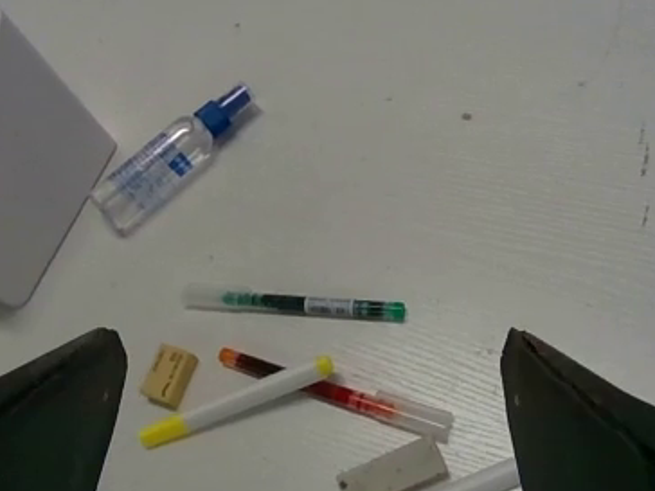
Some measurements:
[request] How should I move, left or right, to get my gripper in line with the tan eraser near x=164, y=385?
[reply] left
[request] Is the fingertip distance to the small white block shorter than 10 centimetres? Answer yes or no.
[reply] No.
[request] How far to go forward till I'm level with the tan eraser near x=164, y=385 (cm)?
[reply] I'd say 12.6 centimetres.
